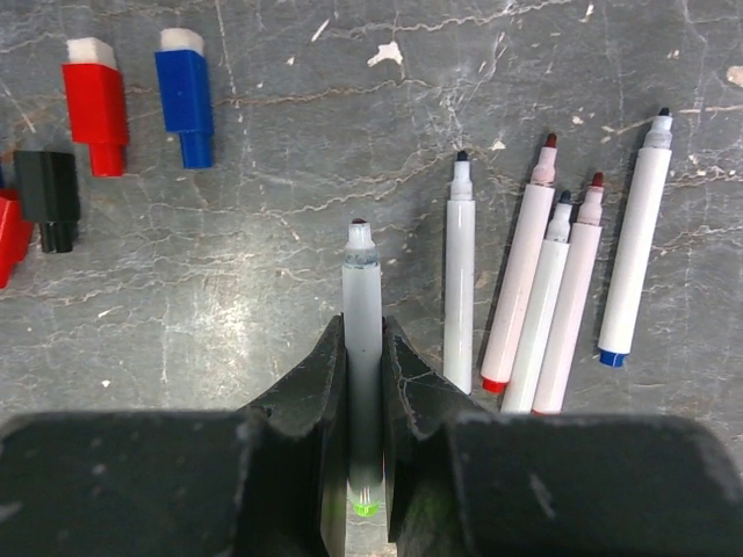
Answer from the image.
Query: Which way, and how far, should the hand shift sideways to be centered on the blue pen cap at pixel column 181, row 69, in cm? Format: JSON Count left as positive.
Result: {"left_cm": 5.5}
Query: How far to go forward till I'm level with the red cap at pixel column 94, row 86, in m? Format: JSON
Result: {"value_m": 0.051}
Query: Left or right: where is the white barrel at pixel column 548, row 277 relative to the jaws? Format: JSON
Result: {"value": "right"}
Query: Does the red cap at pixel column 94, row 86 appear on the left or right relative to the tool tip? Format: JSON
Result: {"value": "left"}
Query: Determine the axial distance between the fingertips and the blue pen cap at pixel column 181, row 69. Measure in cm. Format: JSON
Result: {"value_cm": 5.4}
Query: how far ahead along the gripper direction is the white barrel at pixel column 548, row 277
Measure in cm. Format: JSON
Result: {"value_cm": 1.2}
